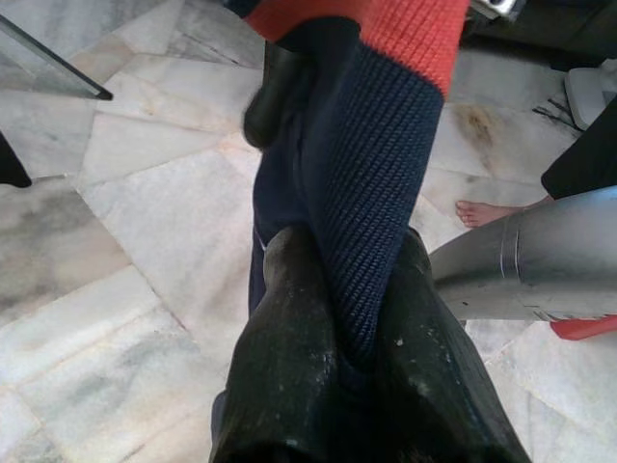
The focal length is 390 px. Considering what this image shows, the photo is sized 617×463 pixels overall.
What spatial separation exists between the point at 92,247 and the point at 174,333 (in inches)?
10.65

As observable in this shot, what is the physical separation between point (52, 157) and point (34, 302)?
360 millimetres

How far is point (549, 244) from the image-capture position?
0.296m

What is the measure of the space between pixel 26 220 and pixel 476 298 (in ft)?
3.051

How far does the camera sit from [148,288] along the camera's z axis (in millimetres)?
817

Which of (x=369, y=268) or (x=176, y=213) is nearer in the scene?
(x=369, y=268)

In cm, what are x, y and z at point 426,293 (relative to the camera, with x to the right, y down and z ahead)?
(1.9, 1.0, 6.2)

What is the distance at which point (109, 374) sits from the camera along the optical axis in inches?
28.95

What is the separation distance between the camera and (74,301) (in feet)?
2.580

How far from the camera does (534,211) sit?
324 mm

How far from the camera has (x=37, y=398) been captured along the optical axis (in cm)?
70.3

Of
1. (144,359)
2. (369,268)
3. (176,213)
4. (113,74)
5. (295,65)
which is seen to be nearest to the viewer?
(369,268)

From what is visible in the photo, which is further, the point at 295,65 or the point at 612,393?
the point at 612,393

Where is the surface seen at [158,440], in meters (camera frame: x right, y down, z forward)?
(-0.273, 0.379, 0.706)

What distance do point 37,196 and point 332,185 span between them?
1.029 meters

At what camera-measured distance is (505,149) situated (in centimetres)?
109.8

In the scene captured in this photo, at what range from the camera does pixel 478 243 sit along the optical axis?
35.2cm

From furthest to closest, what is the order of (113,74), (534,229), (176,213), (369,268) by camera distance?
(113,74), (176,213), (534,229), (369,268)

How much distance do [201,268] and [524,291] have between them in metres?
0.677

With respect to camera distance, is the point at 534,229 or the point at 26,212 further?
the point at 26,212

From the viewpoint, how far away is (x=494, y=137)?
43.88 inches

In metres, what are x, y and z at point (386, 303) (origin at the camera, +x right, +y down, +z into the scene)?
(0.013, 0.011, 0.062)

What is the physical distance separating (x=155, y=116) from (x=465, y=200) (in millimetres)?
845
